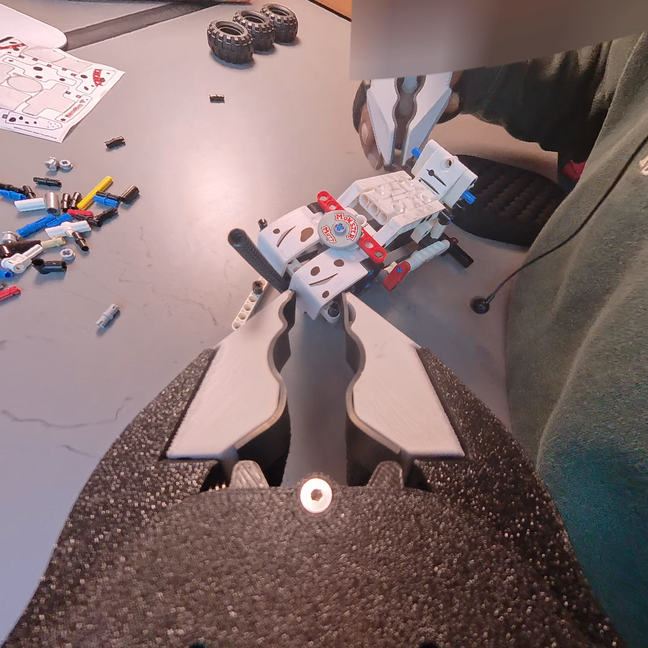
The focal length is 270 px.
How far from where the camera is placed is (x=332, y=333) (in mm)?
211

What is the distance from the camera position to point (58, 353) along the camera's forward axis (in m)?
0.165

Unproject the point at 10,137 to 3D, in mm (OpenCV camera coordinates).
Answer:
(-262, -156, 227)

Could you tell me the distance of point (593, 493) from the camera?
146 mm

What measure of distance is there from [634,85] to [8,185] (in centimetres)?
47.5

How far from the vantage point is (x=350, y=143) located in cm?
33.1

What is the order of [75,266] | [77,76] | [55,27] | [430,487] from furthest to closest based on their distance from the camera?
[55,27] → [77,76] → [75,266] → [430,487]

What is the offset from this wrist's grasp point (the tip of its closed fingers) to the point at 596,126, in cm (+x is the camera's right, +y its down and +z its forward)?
(30.9, -20.9, 15.5)

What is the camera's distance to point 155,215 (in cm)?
22.4

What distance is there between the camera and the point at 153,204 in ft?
0.751

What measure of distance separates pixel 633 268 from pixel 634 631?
188mm

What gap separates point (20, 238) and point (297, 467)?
0.246m

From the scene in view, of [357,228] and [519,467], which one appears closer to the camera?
[519,467]

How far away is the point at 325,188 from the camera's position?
0.286 meters

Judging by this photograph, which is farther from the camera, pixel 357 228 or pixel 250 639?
pixel 357 228

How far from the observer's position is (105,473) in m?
0.061

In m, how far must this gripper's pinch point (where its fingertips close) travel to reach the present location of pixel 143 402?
0.125

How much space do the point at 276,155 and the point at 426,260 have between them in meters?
0.210

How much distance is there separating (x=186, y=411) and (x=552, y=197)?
45.4cm

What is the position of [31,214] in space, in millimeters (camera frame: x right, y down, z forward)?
(-215, -81, 200)

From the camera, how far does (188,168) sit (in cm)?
25.6

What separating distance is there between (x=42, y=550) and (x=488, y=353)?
0.305 meters

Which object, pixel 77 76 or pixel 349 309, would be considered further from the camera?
pixel 77 76

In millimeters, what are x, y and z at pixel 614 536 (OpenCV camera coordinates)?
(148, 108, 139)

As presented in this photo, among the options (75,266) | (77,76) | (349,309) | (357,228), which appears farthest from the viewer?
(77,76)

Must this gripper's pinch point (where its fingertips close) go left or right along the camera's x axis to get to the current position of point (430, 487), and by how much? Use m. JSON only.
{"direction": "right", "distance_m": 0.023}

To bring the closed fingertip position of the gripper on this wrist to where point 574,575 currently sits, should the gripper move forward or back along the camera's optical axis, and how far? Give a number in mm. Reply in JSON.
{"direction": "back", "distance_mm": 106}
